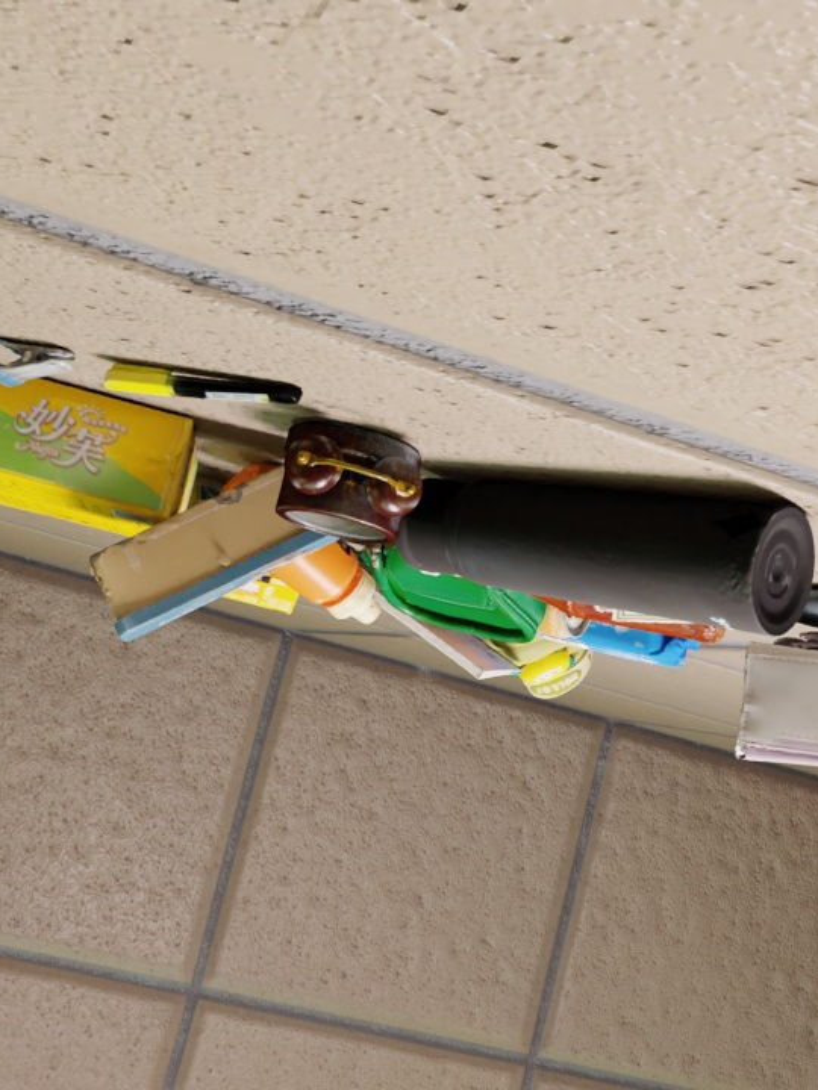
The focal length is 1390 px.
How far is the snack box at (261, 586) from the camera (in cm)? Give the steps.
Endpoints: (255, 464), (289, 615)
Real size ≈ 12.2 cm
Size in the image = sqrt((289 - 255)^2 + (615 - 464)^2) = 155 px
Distance from the camera = focal length * real size / size in the image = 1390 * 12.2 / 155 = 109.4 cm
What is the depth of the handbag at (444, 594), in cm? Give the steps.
Endpoints: (364, 561), (540, 625)
Real size ≈ 14.1 cm
Size in the image = sqrt((540 - 364)^2 + (625 - 561)^2) = 187 px
Distance from the camera = focal length * real size / size in the image = 1390 * 14.1 / 187 = 104.8 cm
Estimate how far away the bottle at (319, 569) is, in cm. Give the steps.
Endpoints: (238, 472), (372, 624)
Real size ≈ 14.7 cm
Size in the image = sqrt((372 - 238)^2 + (624 - 472)^2) = 203 px
Distance from the camera = focal length * real size / size in the image = 1390 * 14.7 / 203 = 100.7 cm
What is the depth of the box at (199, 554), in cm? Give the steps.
Endpoints: (120, 638), (334, 536)
Real size ≈ 15.4 cm
Size in the image = sqrt((334 - 120)^2 + (638 - 536)^2) = 237 px
Distance from the camera = focal length * real size / size in the image = 1390 * 15.4 / 237 = 90.3 cm
